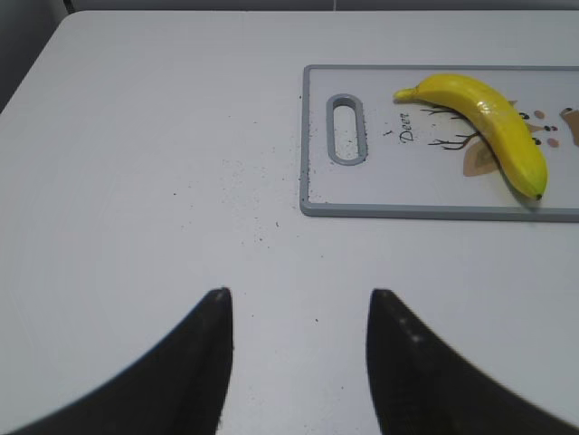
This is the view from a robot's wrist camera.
**Judge whether the point at (393, 310) lies more than 30 cm away from the camera. (Y/N)**
N.

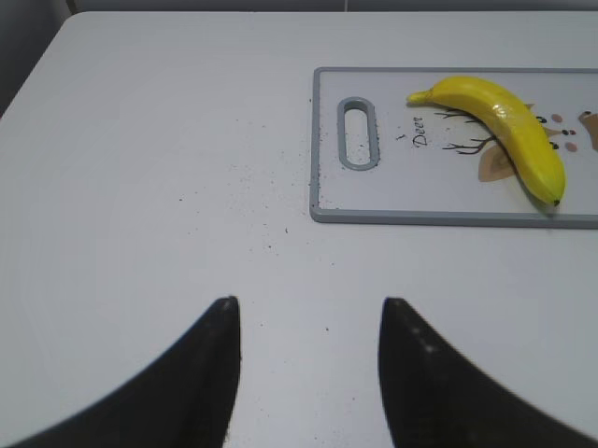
**Judge whether the point at (467, 237) lies more than 18 cm away from the camera. (Y/N)**
Y.

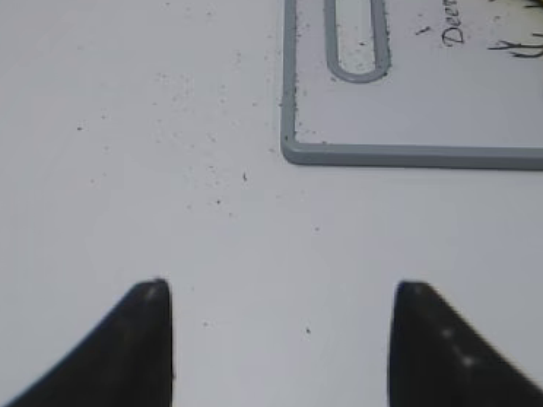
**Judge whether the point at (245, 363) lies more than 10 cm away from the camera. (Y/N)**
Y.

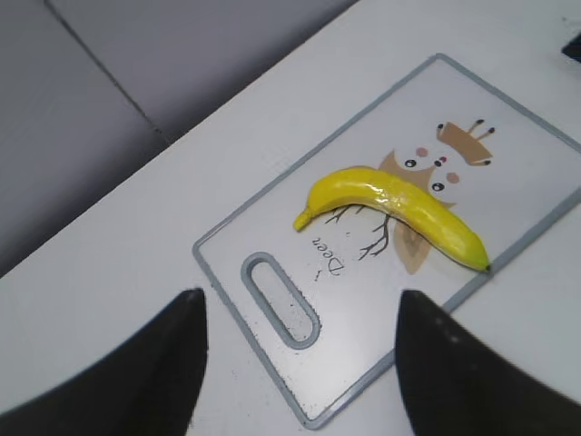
**Judge whether the point at (302, 334) lies more than 30 cm away from the camera. (Y/N)**
Y.

